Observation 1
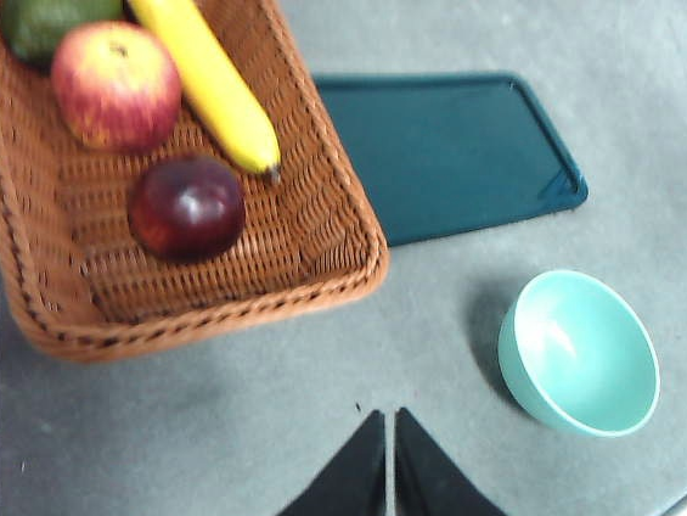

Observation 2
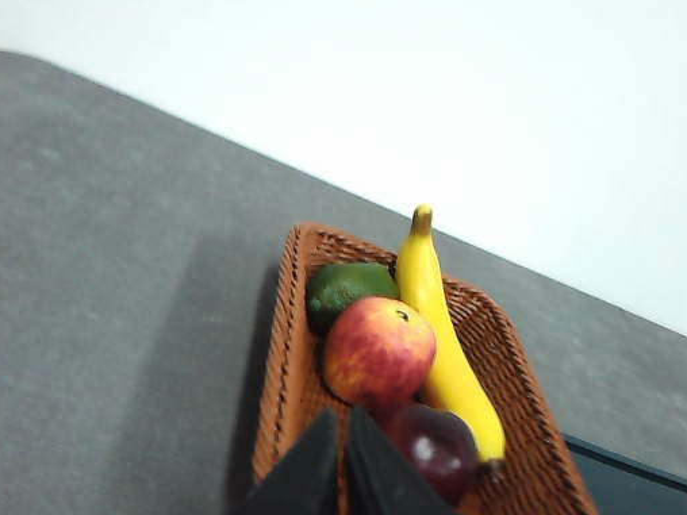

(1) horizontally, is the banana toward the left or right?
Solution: right
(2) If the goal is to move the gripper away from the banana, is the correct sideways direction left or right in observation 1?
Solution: right
